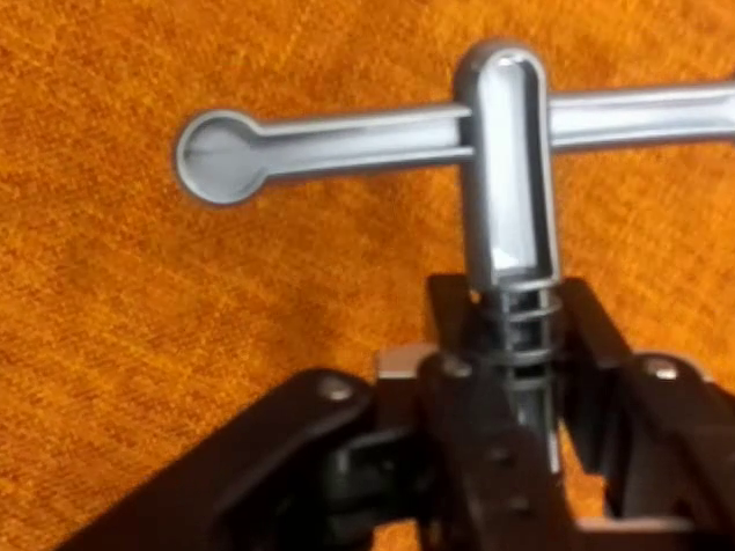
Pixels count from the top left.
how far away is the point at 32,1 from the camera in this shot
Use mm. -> Close to 197 mm.
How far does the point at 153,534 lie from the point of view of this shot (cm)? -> Depth: 9.3 cm.
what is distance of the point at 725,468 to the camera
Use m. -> The depth is 0.098 m.
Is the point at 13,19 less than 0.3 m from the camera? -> Yep
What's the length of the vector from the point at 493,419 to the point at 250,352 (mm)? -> Approximately 127 mm.
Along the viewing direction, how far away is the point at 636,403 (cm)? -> It's roughly 12.3 cm from the lens.
